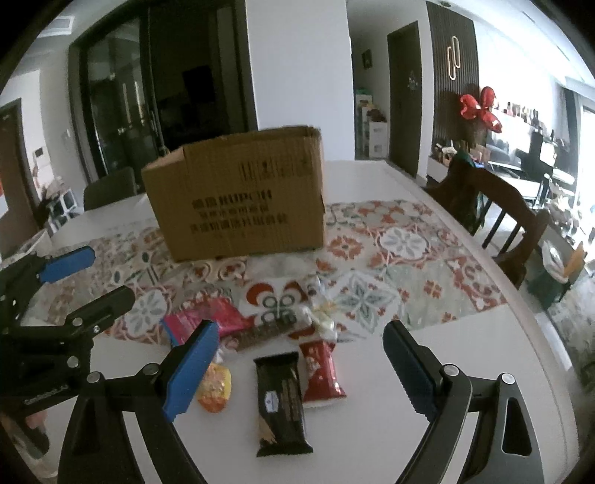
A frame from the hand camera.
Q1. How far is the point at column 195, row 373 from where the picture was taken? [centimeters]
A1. 8.1 cm

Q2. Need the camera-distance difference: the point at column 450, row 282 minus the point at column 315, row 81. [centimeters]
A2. -82.3 cm

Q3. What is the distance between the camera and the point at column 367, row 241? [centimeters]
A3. 32.7 cm

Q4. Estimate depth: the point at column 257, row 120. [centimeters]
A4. 119.8 cm

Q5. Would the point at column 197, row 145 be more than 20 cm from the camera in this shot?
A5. yes

